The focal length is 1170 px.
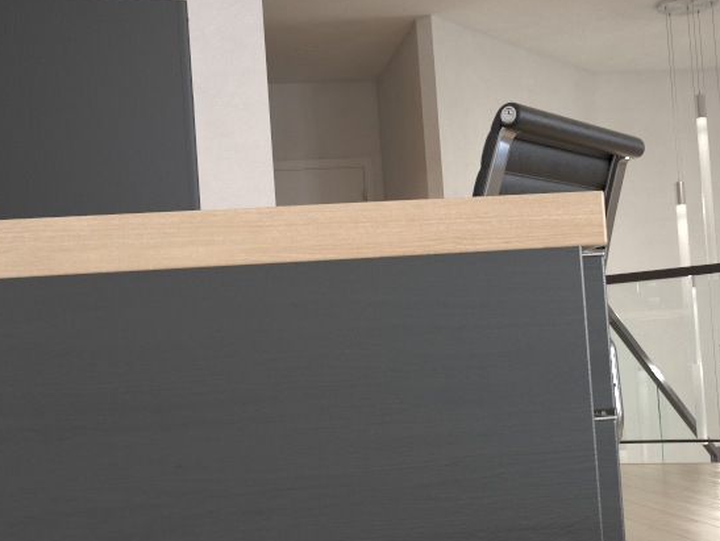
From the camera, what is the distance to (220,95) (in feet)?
12.8

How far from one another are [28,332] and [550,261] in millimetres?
389

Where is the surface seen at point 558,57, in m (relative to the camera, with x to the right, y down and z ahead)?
(1.42, -1.51, 8.40)

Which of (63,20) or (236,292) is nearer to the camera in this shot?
(236,292)

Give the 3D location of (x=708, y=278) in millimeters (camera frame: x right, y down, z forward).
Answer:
(1766, 42, 5914)

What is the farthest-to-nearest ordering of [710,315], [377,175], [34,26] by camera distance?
[377,175] → [710,315] → [34,26]

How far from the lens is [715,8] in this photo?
293 inches

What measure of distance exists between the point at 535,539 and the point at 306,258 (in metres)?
0.27

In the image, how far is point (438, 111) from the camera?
7119 millimetres

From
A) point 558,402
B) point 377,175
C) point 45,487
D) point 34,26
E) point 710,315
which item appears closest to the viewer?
point 45,487

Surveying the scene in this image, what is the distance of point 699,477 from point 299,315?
479 cm

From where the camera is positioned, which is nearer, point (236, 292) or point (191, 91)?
point (236, 292)

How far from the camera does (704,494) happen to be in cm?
469

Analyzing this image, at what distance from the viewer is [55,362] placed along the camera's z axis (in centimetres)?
83

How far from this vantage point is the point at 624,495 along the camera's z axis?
481 centimetres

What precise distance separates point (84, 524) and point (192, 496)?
0.26 feet

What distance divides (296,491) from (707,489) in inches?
171

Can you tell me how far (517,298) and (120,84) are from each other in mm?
668

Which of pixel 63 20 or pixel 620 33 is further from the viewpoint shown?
pixel 620 33

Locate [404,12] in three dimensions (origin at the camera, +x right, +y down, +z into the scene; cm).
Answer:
(27, -154, 708)

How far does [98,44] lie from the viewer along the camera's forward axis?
4.46 ft

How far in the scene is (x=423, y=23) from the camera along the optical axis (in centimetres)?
719

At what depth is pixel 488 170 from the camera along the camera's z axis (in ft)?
5.65
